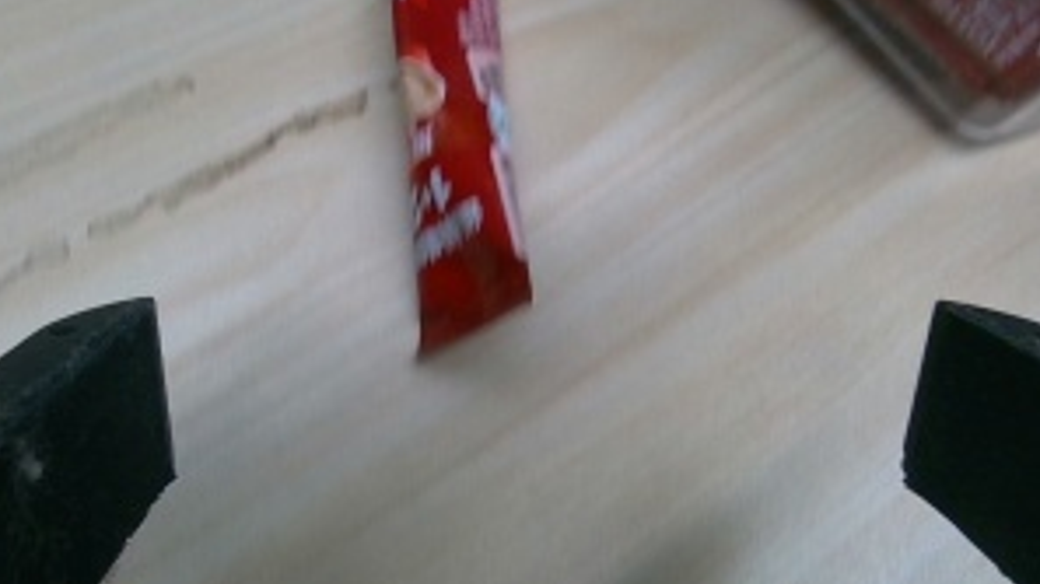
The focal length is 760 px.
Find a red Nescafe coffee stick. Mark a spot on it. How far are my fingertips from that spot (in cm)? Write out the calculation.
Where the fingertips would meet: pixel (534, 323), depth ≈ 11.4 cm
Red Nescafe coffee stick: pixel (446, 12), depth ≈ 15.5 cm
Forward = object depth - fingertip depth = 15.5 - 11.4 = 4.1 cm
Right of the fingertips ≈ -1.4 cm
Down from the fingertips ≈ -6.1 cm
Distance = √(forward² + right² + down²) = √(4.1² + (-1.4)² + (-6.1)²) = 7.5 cm
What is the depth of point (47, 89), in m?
0.16
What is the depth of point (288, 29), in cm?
16.7
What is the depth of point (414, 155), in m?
0.14
